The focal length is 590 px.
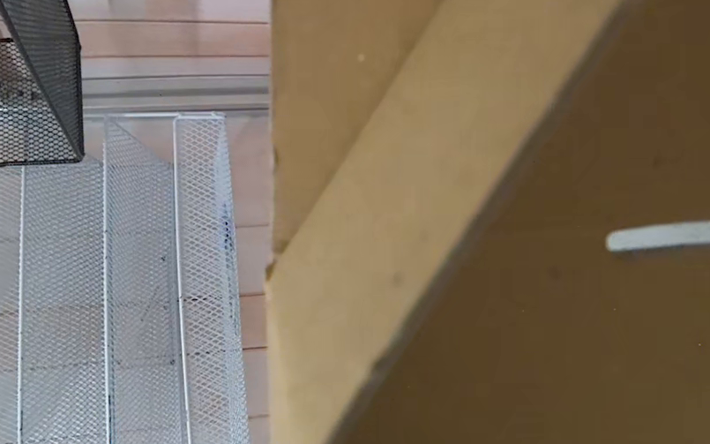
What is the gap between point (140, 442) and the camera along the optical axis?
54.1 cm

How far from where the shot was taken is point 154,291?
58.6 cm

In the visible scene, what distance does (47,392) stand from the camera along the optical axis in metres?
0.534

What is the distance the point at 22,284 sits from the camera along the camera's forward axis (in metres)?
0.551

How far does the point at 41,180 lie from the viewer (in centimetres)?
58.0

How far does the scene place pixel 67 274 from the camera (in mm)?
565

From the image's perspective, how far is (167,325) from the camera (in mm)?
583

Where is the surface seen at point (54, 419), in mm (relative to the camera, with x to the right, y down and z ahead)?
(-291, 179, 529)

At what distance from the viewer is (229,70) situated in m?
0.650

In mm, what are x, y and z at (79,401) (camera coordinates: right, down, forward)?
(-270, 164, 539)

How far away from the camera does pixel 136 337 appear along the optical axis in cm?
56.9
